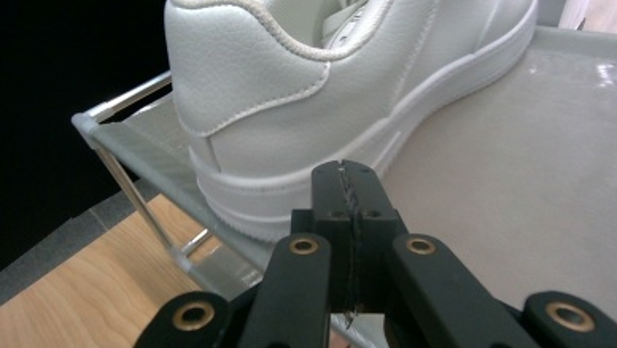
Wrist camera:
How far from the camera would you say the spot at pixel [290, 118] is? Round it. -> 0.11 m
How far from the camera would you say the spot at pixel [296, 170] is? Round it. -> 0.11 m
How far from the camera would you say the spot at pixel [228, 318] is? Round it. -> 0.06 m
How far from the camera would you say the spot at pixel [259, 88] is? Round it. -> 0.11 m
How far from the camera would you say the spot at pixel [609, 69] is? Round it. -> 0.21 m
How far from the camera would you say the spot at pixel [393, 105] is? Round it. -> 0.15 m
